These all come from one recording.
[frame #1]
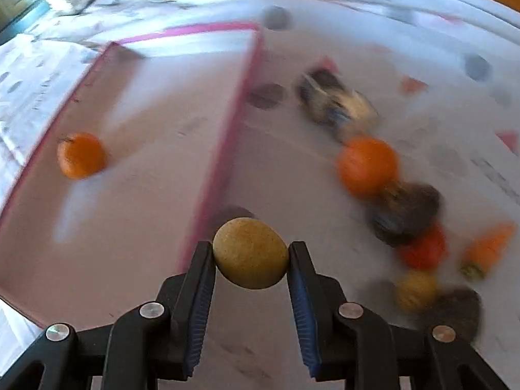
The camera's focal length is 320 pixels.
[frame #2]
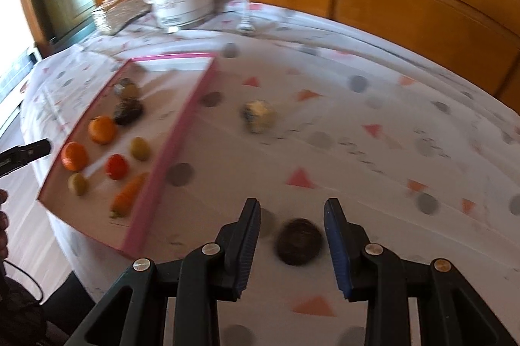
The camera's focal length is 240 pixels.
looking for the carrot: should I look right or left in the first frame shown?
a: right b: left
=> a
